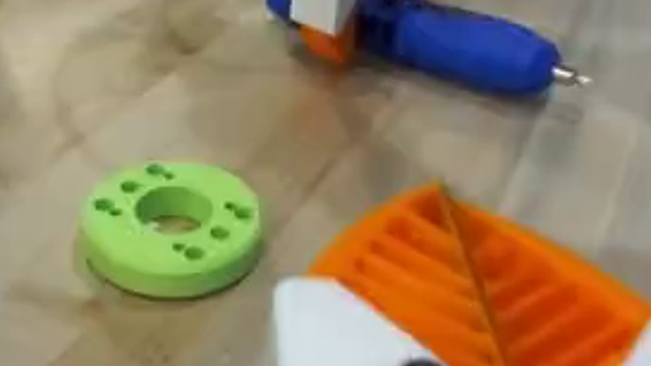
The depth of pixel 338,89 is 56.8 cm.
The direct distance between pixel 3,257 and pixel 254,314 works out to 12.6 cm.
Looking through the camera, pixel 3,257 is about 40.8 cm away.
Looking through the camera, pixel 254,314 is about 39.5 cm away.
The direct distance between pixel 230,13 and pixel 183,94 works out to 12.5 cm.
